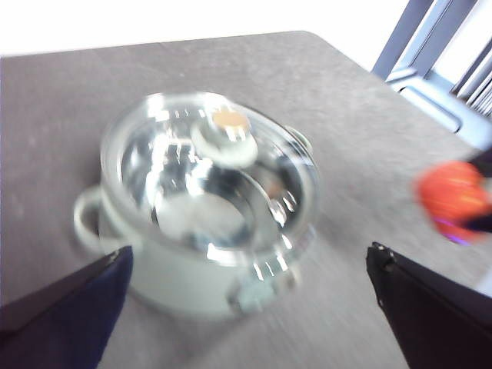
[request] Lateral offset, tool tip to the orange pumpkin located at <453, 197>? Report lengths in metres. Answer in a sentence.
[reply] The arm's lateral step to align the jaws with the orange pumpkin located at <453, 197> is 0.19 m to the right.
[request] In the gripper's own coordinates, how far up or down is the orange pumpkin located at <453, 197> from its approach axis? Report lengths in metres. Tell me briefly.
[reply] Shift 0.06 m down.
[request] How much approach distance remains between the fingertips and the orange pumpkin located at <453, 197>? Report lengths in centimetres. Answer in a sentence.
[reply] Only counting the approach direction, the orange pumpkin located at <453, 197> is forward of the fingertip plane by 19 cm.
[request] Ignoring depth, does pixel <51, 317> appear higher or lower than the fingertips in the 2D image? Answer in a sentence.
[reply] In the 2D image, pixel <51, 317> appears lower than the fingertips.
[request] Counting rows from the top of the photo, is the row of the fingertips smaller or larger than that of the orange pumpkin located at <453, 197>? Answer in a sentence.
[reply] The row number is larger for the fingertips.
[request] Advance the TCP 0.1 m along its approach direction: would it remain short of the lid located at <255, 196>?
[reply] yep
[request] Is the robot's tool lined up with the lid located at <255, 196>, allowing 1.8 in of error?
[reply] nope
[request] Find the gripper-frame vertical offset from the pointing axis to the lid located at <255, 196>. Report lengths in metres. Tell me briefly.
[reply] Shift 0.11 m down.
